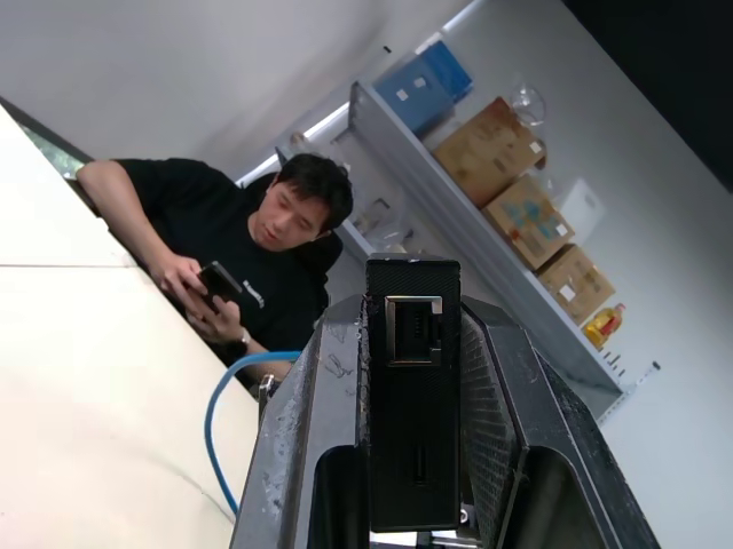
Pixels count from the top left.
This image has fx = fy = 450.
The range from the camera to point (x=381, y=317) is 9.5 centimeters.
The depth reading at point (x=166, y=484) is 31.1 centimeters.
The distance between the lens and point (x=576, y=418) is 6.5 centimeters.
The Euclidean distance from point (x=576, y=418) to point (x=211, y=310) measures 80.5 centimeters.
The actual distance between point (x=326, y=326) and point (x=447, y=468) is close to 4.1 centimeters.
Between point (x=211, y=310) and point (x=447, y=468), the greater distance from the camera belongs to point (x=211, y=310).
